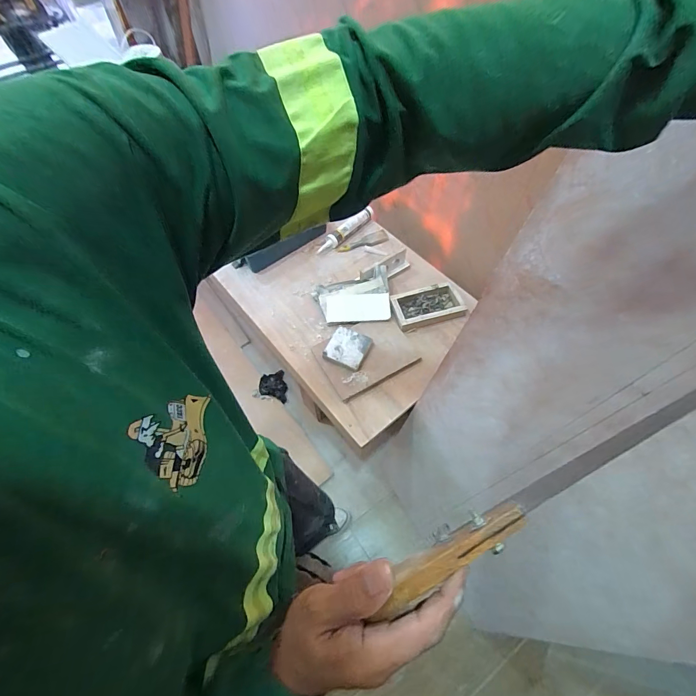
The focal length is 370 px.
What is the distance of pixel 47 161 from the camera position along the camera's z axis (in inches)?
6.72

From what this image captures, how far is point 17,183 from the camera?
0.165m

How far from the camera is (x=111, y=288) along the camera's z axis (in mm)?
208

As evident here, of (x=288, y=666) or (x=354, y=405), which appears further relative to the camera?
(x=354, y=405)

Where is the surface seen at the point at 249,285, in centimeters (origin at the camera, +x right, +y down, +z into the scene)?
(-32.6, -20.6, 123.1)

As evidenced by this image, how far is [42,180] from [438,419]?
0.899 meters

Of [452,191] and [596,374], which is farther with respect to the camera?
[452,191]

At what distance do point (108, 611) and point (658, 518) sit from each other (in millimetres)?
655

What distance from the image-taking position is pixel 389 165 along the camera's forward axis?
304mm

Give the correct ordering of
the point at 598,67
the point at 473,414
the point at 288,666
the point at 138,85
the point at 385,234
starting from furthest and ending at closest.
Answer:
the point at 385,234, the point at 473,414, the point at 288,666, the point at 598,67, the point at 138,85

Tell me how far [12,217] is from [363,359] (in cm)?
94.2

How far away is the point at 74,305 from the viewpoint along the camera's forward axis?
194 mm

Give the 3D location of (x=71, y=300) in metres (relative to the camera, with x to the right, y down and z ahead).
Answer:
(-0.143, -0.025, 0.192)

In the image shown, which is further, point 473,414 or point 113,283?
point 473,414

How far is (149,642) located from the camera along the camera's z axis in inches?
9.14

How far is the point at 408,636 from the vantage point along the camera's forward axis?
24.7 centimetres

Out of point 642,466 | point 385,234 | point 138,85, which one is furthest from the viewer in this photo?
point 385,234

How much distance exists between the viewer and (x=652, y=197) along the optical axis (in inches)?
15.34

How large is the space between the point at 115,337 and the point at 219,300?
165.3 centimetres

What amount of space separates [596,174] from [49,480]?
0.558 metres

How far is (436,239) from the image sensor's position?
1.283m

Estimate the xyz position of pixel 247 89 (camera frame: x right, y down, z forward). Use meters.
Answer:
(-0.061, -0.157, 0.226)

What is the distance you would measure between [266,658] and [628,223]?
1.850ft
